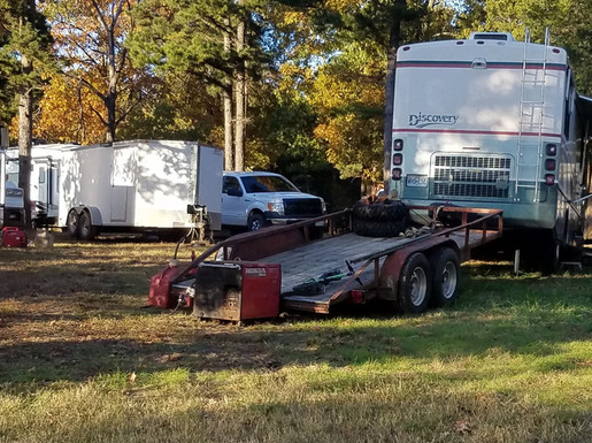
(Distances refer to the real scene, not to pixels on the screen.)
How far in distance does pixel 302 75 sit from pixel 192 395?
36.0 meters

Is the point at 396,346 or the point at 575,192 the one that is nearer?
the point at 396,346

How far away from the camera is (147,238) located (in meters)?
26.0

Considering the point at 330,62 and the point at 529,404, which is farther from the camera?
the point at 330,62

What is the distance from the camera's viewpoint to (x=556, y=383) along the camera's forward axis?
7.08m

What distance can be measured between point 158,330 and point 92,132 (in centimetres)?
3838

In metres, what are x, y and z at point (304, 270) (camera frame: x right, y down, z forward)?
(0.10, 0.55, 10.90)

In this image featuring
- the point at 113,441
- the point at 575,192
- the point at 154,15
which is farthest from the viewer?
the point at 154,15

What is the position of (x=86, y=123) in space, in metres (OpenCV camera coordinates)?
(-9.75, -4.61, 46.75)

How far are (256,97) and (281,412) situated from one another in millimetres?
34511

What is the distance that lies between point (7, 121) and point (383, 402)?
3891 cm

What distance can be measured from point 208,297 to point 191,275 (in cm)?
98

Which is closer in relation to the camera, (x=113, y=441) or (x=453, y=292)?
(x=113, y=441)

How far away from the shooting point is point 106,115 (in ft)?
149

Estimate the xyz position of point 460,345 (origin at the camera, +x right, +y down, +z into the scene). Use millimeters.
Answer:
(1517, 1146, 8841)

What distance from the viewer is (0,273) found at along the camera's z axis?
50.2ft

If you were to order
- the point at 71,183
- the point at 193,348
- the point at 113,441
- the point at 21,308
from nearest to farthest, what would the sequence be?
the point at 113,441 → the point at 193,348 → the point at 21,308 → the point at 71,183

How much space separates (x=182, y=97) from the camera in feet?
142

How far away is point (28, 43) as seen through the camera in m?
34.2

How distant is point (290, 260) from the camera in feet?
37.7

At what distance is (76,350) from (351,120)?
90.0 ft

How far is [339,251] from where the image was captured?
11601 mm

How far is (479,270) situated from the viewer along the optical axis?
15.7 metres
